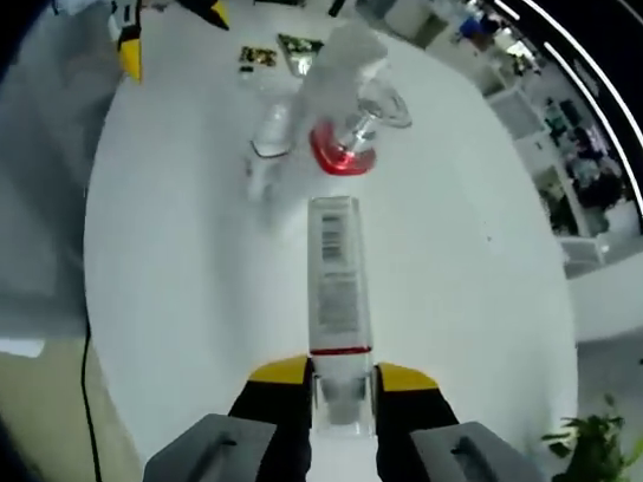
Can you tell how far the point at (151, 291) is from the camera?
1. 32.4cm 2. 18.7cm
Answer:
2
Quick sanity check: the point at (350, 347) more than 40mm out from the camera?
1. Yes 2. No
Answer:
1
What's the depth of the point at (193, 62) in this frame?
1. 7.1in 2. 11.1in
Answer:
2
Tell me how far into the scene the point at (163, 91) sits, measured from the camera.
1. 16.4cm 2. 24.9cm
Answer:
2
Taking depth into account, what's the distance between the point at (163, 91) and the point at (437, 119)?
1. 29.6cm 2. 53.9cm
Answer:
2
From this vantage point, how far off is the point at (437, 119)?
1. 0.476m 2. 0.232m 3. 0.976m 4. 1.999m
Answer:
1
